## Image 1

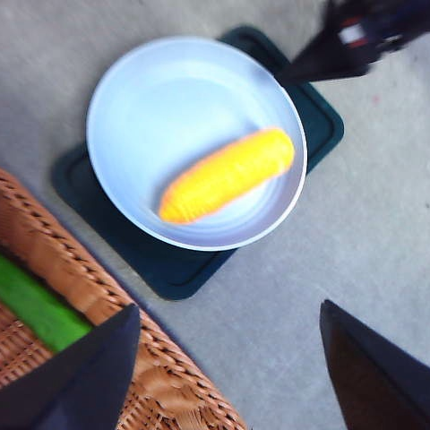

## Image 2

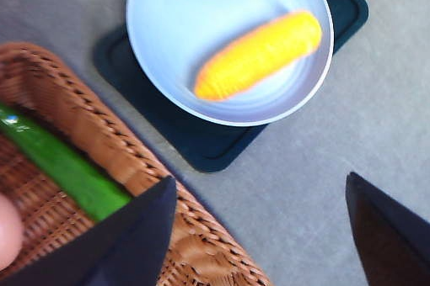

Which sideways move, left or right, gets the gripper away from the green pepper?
right
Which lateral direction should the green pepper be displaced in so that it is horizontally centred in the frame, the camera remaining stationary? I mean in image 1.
right
